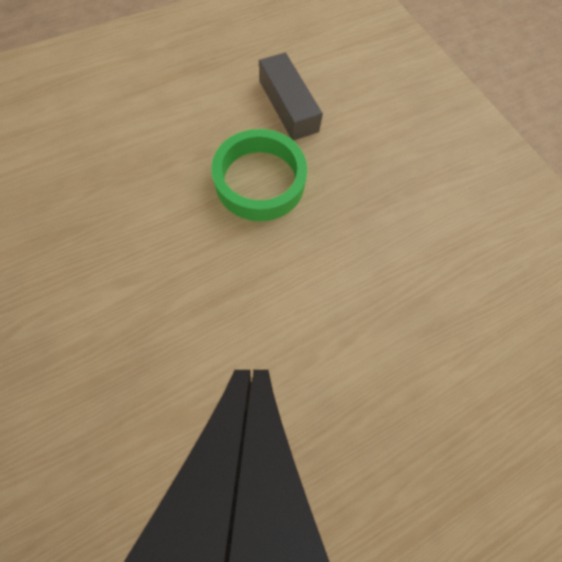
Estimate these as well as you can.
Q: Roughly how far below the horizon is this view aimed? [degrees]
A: 71
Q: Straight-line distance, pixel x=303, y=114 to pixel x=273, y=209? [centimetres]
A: 11.5
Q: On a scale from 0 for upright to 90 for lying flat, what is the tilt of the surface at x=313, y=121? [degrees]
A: 1
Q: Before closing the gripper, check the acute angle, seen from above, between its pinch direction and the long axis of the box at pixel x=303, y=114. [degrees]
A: 66
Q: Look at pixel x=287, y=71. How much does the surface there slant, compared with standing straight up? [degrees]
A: 90
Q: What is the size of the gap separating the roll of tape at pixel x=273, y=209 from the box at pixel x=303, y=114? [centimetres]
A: 1.6
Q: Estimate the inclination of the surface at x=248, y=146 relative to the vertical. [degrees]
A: 0
